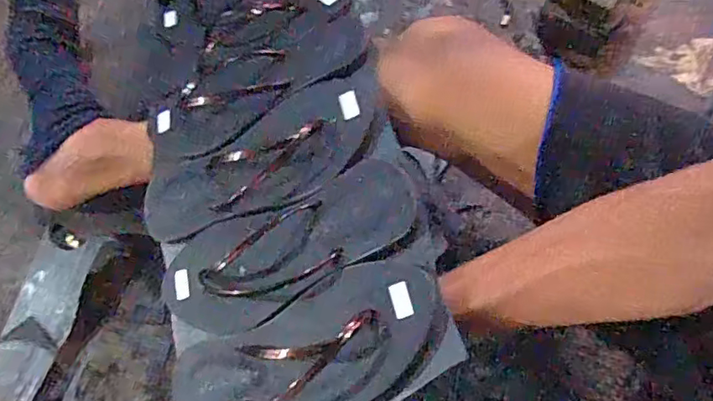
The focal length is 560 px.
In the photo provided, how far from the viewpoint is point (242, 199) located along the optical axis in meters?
0.474

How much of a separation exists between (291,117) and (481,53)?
164 millimetres

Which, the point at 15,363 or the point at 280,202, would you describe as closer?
the point at 280,202

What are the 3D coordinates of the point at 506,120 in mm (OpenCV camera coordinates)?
(120, -64, 444)

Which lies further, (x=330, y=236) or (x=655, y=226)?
(x=330, y=236)

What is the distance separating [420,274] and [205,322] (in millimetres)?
187

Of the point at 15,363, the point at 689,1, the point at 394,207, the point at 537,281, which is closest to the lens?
the point at 537,281

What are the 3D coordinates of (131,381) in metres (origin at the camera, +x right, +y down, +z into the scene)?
(-0.243, 0.195, 0.598)

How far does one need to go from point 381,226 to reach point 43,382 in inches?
16.73

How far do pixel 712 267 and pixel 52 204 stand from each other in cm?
61.7

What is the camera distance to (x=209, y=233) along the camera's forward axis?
484 millimetres

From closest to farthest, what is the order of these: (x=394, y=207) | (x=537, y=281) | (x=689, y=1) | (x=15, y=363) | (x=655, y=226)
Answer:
(x=655, y=226) → (x=537, y=281) → (x=394, y=207) → (x=15, y=363) → (x=689, y=1)

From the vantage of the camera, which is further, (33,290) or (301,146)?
(33,290)

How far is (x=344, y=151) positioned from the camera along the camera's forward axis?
449mm

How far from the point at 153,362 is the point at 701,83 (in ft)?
2.249

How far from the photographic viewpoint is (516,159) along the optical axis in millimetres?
437

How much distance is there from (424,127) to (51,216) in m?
0.444

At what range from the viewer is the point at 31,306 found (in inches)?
24.04

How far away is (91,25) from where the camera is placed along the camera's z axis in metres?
0.664

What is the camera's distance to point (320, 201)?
1.459 feet

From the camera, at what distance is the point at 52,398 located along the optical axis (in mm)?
586

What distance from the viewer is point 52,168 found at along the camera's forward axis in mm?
585

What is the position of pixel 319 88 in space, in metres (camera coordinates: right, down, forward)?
(-0.032, -0.095, 0.471)
